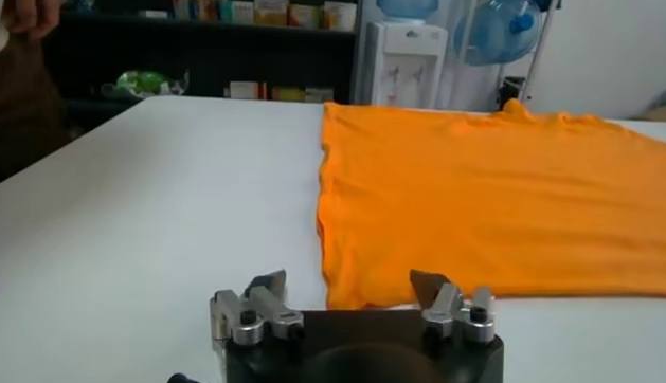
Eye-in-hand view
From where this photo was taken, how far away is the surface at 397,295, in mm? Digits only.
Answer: 226
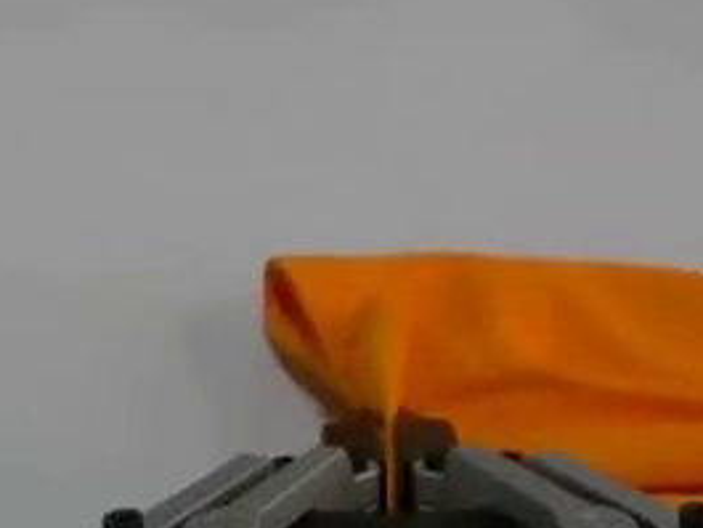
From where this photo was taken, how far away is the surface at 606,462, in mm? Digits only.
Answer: 259
